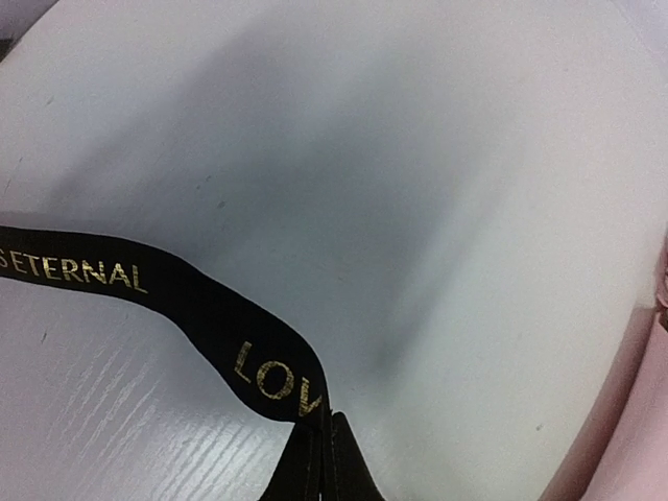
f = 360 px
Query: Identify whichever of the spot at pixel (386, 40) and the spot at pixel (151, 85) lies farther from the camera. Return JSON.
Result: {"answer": "spot at pixel (386, 40)"}
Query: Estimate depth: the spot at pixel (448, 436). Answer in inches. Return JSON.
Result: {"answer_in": 5.6}
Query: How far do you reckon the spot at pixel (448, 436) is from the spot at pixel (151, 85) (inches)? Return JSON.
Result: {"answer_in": 7.9}
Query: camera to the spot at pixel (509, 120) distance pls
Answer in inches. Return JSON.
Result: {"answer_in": 6.2}
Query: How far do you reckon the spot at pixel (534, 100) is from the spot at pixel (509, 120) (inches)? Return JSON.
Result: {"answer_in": 1.1}
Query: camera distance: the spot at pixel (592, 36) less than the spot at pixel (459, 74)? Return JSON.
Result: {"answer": false}
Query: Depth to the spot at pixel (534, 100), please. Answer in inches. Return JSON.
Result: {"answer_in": 6.5}
